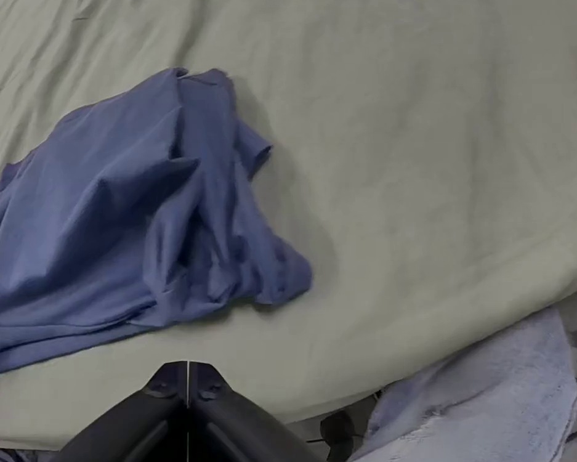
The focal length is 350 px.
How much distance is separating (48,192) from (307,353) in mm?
161

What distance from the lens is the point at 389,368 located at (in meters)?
0.148

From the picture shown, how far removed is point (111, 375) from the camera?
16.6 centimetres

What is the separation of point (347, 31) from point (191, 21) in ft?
0.392

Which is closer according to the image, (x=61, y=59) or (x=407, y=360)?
(x=407, y=360)

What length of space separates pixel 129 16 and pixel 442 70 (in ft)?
0.851

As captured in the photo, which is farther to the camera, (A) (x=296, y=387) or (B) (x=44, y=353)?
(B) (x=44, y=353)

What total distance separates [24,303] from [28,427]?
0.305 ft

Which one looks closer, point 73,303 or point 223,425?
point 223,425

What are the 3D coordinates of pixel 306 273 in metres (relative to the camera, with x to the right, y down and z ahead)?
(0.009, 0.019, 0.158)

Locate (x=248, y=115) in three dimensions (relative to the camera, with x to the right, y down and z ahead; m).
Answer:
(-0.021, -0.066, 0.194)

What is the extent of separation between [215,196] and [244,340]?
0.069 meters

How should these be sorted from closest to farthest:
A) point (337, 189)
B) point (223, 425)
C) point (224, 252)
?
point (223, 425) → point (224, 252) → point (337, 189)

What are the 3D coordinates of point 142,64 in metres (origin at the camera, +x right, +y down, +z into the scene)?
(-0.104, -0.128, 0.229)

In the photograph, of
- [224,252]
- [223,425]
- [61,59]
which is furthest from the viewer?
[61,59]

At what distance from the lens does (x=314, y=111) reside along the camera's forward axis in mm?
187

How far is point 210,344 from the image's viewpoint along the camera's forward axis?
0.528ft

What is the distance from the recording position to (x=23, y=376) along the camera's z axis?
0.176 m

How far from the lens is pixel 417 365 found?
149mm

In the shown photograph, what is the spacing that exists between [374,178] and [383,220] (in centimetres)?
2.2

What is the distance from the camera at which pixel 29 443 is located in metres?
0.167

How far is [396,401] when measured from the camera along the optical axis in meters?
0.217

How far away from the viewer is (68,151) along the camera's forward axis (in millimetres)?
166
